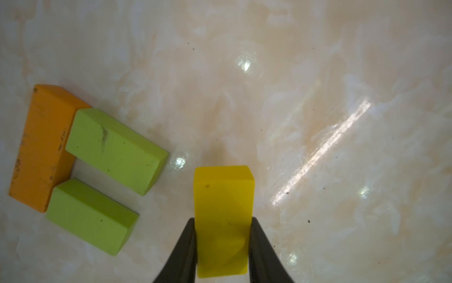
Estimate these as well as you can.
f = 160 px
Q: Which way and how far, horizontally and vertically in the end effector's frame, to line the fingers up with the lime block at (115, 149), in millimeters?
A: left 71 mm, up 35 mm
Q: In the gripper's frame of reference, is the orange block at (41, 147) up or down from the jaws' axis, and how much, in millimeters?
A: up 34 mm
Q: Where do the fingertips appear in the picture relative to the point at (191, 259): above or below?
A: above
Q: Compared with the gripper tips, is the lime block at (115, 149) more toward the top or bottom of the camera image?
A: top
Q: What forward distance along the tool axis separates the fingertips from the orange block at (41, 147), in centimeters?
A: 3.1 cm
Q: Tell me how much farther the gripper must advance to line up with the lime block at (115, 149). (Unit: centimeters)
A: 2.7 cm
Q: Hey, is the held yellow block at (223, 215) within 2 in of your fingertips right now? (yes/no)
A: yes
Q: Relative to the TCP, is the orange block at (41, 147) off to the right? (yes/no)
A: no
